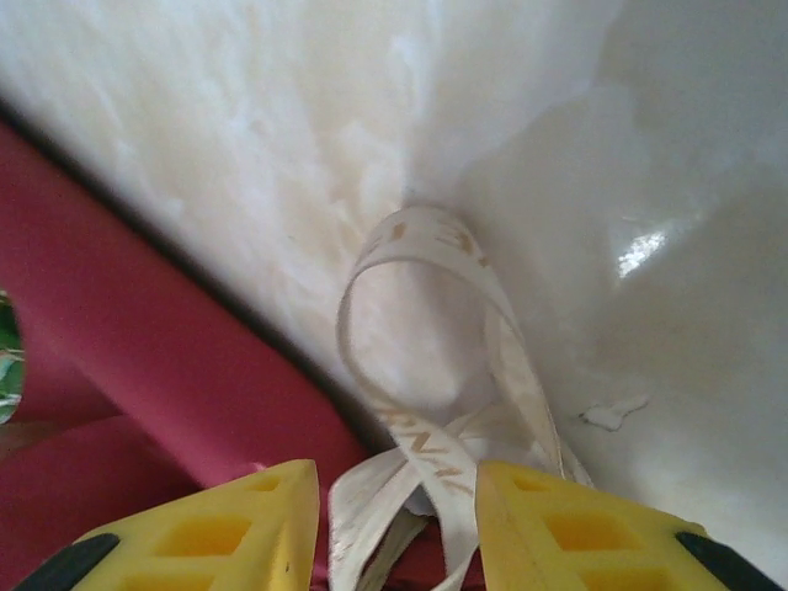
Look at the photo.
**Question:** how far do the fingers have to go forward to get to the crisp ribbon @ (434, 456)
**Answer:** 0.015 meters

